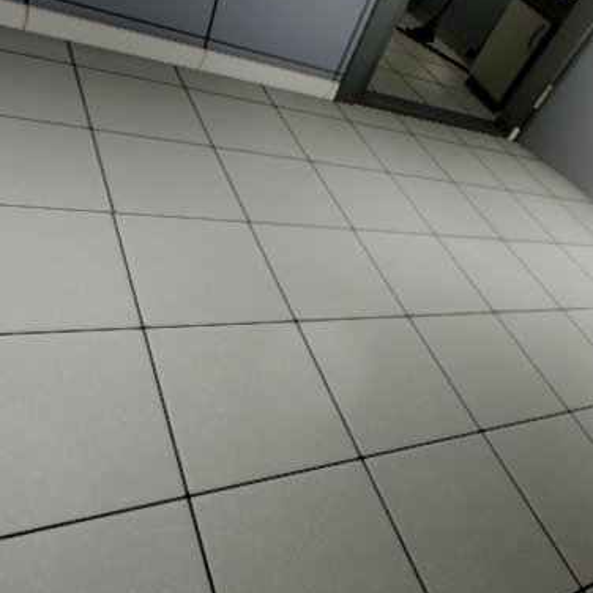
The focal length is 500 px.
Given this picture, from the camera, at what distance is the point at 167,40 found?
260 centimetres

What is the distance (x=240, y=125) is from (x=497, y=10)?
3894mm

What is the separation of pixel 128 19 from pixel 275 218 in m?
1.28

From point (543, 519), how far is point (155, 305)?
132 centimetres

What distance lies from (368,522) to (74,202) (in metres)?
1.32

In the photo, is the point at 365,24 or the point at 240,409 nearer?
the point at 240,409

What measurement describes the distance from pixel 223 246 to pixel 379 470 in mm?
920

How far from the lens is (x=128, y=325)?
139 cm

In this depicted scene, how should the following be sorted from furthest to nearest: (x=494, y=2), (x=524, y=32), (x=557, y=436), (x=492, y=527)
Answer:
(x=494, y=2) > (x=524, y=32) > (x=557, y=436) > (x=492, y=527)

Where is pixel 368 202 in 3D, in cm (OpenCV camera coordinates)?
(34, -44, 245)

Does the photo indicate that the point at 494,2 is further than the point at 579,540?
Yes

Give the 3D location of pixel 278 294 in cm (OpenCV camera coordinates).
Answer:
(-6, 0, 173)

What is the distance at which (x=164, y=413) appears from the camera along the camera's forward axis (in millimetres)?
1240

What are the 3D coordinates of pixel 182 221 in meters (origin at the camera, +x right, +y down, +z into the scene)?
(-0.41, -0.26, 1.80)

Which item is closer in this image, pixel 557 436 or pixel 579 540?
pixel 579 540

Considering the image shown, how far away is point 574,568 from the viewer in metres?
1.39

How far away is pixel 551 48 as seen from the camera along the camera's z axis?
3774 millimetres

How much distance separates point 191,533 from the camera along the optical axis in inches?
41.7

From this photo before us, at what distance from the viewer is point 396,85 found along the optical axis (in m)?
3.92

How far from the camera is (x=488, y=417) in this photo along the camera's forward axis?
66.9 inches

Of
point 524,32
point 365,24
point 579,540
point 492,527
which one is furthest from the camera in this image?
point 524,32

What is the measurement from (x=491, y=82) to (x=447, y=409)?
3.62 metres

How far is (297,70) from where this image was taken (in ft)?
9.78
